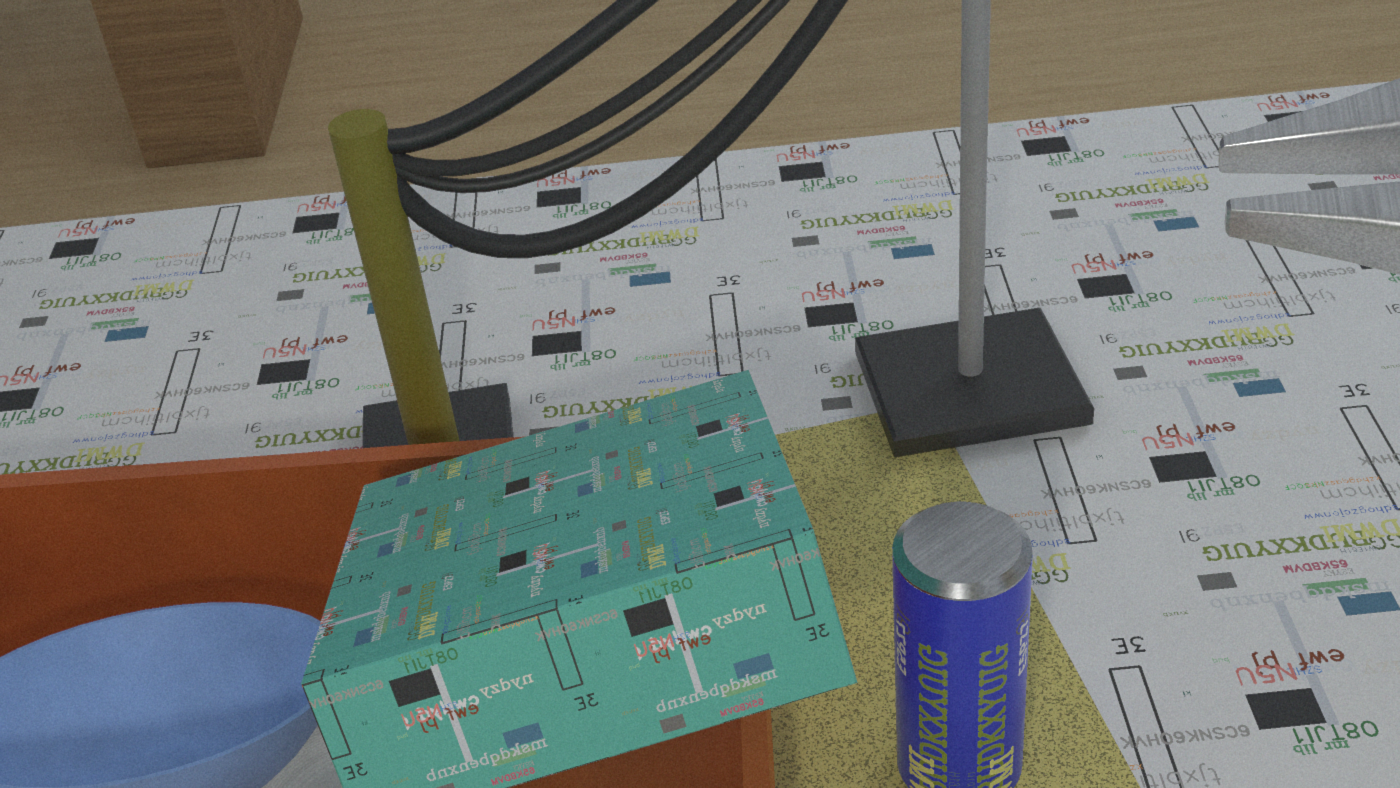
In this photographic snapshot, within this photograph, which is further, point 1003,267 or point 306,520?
point 1003,267

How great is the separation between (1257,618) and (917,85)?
2.12m

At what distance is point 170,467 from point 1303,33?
8.060ft

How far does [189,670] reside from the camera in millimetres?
771

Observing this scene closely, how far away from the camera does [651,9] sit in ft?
10.21

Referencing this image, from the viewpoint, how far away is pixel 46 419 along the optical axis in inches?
38.72

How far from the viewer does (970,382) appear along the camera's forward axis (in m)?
0.91

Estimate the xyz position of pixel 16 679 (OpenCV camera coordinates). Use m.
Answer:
(-0.296, 0.124, 0.740)

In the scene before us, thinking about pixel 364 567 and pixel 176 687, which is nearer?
pixel 364 567

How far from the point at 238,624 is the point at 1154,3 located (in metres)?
2.53

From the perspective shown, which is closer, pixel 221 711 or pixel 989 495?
pixel 221 711

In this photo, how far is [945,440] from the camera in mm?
888

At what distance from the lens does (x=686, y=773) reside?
74.0cm

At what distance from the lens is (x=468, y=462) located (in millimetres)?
743

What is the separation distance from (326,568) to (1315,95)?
2.371 feet

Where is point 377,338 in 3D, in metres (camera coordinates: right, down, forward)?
(-0.192, -0.033, 1.017)

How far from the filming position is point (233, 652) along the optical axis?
0.77 m
